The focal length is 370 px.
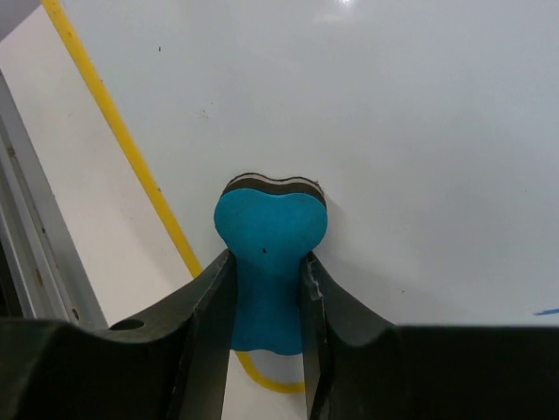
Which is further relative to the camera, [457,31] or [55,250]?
[55,250]

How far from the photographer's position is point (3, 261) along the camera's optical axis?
0.304m

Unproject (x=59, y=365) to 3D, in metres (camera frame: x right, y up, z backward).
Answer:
(-0.022, -0.016, -0.036)

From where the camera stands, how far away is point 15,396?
31 millimetres

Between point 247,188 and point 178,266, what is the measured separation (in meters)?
0.132

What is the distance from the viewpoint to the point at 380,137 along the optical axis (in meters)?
0.221

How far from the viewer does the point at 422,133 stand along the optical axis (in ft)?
0.699

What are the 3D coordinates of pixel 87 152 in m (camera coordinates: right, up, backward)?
(-0.164, 0.049, -0.316)

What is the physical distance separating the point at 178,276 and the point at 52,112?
24.2 cm

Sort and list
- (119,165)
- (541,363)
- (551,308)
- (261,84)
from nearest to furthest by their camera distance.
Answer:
(541,363), (551,308), (261,84), (119,165)

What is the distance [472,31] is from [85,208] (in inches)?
11.85

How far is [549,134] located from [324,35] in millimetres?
161

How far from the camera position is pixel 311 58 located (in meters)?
0.265

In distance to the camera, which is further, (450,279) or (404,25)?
(404,25)

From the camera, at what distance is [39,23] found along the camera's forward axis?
44.0 centimetres

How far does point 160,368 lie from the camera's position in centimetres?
5.5

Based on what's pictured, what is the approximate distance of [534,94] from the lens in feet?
0.649

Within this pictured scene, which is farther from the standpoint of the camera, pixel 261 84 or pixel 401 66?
pixel 261 84

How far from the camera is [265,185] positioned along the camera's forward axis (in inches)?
5.14

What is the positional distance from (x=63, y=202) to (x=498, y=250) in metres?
0.312

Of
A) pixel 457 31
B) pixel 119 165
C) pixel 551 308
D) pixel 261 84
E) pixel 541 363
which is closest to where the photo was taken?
pixel 541 363

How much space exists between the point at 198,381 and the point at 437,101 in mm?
204

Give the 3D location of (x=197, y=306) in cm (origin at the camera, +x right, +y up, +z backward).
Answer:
(-2.0, -2.3, -8.9)
